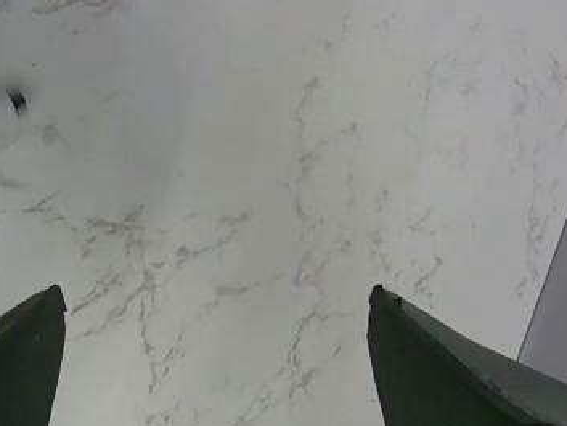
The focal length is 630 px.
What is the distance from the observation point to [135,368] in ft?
0.90

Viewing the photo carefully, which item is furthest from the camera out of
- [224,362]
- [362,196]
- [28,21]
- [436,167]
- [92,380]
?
[436,167]

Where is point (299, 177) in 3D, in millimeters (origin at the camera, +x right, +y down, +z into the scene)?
(7, -17, 303)

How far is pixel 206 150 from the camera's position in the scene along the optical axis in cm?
27.7

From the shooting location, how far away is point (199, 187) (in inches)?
10.94

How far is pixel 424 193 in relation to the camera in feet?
1.12

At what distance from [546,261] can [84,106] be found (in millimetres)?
293

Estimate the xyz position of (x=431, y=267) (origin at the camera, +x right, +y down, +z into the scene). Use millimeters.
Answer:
(80, 30, 353)

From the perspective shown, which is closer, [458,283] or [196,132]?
[196,132]

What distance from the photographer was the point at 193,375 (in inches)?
11.36

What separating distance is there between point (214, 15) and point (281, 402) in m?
0.19

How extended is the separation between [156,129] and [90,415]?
5.02 inches

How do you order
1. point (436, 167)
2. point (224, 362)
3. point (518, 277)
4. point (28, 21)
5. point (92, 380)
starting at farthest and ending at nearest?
point (518, 277)
point (436, 167)
point (224, 362)
point (92, 380)
point (28, 21)

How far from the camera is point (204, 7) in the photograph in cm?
26.8

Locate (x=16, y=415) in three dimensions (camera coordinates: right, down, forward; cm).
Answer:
(-4.9, 3.7, 11.0)

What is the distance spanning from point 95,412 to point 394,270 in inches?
6.61

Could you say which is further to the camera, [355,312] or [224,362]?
[355,312]

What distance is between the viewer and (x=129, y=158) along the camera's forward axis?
260mm

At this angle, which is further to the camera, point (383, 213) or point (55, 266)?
point (383, 213)

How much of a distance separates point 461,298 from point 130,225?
200 millimetres

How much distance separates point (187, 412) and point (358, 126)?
0.528ft

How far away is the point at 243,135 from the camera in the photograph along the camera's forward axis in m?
0.28

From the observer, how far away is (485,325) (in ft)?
1.25
